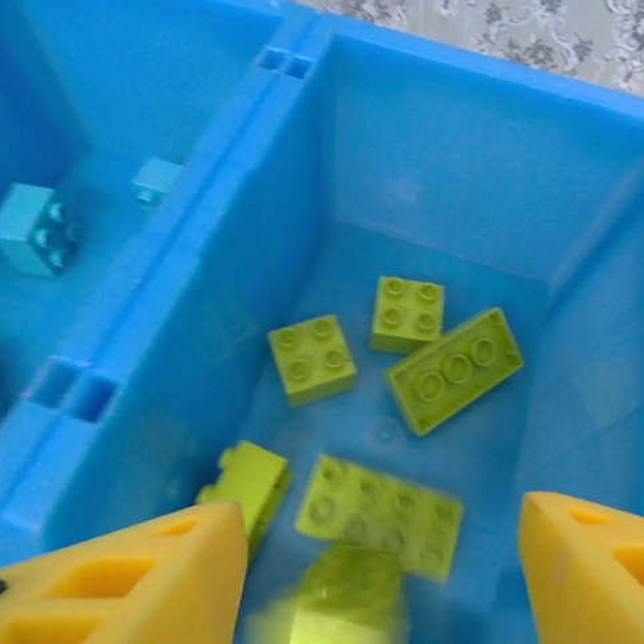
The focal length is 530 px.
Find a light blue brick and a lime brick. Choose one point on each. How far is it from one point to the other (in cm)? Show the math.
Light blue brick: pixel (32, 231), depth: about 24.0 cm
Lime brick: pixel (462, 365), depth: about 24.5 cm
Gap across the image: about 20.8 cm
Depth gap = 24.5 - 24.0 = 0.5 cm
Total distance = sqrt(gap across the image^2 + depth gap^2) = sqrt(20.8^2 + 0.5^2) = 20.8 cm
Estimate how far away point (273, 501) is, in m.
0.213
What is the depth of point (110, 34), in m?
0.234
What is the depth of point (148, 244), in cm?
14.9
